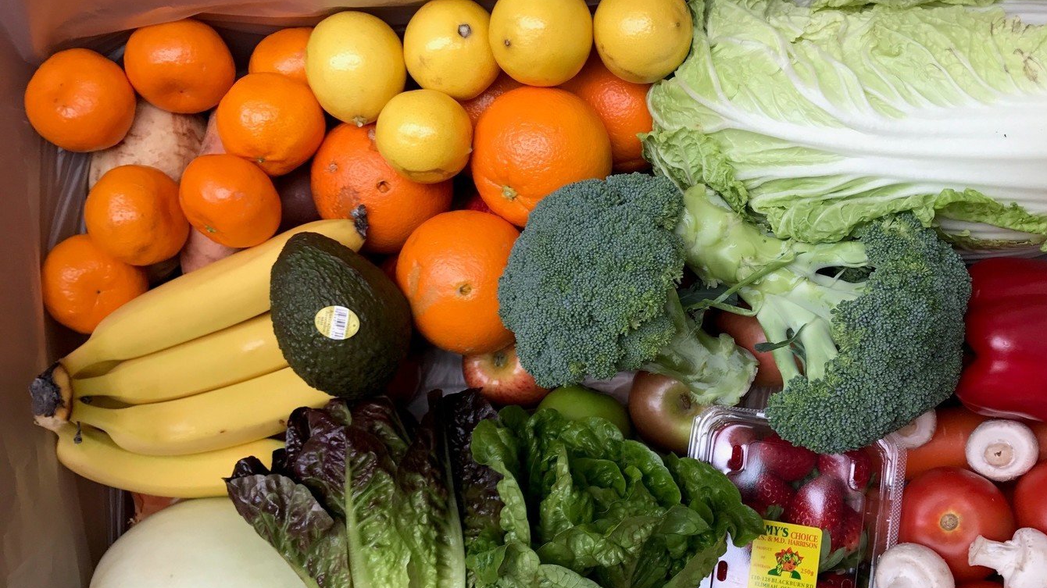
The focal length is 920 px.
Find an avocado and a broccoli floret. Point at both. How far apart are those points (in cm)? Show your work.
Avocado: at (337, 316), depth ≈ 48.3 cm
Broccoli floret: at (843, 320), depth ≈ 47.4 cm
Gap across the image ≈ 26.1 cm
Depth gap = 48.3 − 47.4 = 0.9 cm
Straight-line distance = √(gap across the image² + depth gap²) = √(26.1² + 0.9²) = 26.1 cm
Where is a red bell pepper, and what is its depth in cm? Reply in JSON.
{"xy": [1043, 342], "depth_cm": 51.4}
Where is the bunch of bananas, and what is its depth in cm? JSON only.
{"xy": [180, 379], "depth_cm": 53.8}
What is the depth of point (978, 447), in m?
0.543
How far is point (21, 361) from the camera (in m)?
0.552
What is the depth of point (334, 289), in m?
0.483
